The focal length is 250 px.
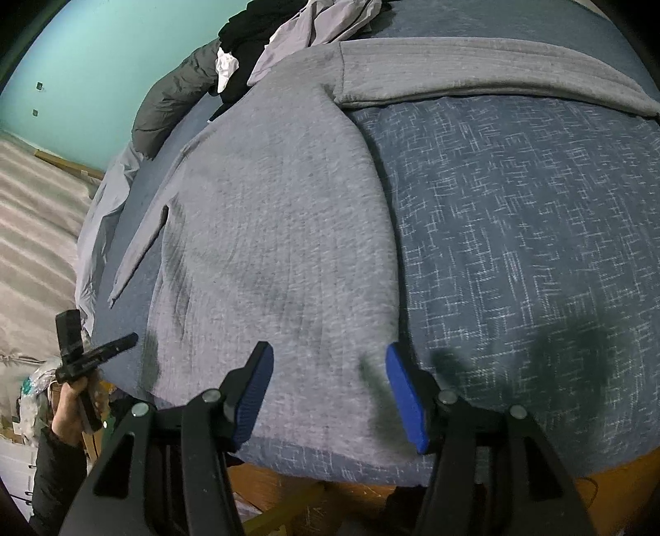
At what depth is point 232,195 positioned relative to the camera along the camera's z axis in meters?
0.343

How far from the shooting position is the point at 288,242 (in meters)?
0.252

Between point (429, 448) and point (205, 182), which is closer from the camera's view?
point (429, 448)

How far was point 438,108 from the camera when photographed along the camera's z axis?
0.208m

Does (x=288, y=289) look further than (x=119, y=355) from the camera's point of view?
No

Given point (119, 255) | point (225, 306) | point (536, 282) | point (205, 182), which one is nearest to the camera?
point (536, 282)

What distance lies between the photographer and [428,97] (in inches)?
8.64

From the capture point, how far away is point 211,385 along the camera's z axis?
0.848 ft

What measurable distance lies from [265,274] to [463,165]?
8.49 inches

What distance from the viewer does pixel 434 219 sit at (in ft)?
0.586

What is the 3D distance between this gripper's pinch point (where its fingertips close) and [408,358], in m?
0.044

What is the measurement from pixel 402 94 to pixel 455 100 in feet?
0.205

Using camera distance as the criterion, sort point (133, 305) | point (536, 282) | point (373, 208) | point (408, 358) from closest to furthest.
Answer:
point (408, 358)
point (536, 282)
point (373, 208)
point (133, 305)

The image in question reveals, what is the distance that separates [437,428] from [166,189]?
73.1 centimetres

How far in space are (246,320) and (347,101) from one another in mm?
293

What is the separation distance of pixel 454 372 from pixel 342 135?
0.245 metres

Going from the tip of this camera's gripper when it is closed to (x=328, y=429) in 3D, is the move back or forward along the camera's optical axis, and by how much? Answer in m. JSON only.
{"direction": "forward", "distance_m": 0.034}

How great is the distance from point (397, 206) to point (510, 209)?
9.6 centimetres

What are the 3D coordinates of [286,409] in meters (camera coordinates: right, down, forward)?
(-0.037, 0.108, 0.197)

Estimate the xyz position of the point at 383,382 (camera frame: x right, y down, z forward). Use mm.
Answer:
(34, 64, 151)

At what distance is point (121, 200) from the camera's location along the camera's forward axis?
3.095 ft

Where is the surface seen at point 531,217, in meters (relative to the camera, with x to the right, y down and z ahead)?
(0.142, -0.046, 0.133)

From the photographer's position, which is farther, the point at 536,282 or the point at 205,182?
the point at 205,182

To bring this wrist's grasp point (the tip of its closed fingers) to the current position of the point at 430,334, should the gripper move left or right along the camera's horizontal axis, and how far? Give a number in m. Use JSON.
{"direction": "right", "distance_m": 0.065}

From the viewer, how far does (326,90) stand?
278 mm

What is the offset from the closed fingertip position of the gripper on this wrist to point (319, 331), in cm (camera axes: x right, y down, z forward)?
(-1.0, 0.2, 7.1)

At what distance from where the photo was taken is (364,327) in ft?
0.578
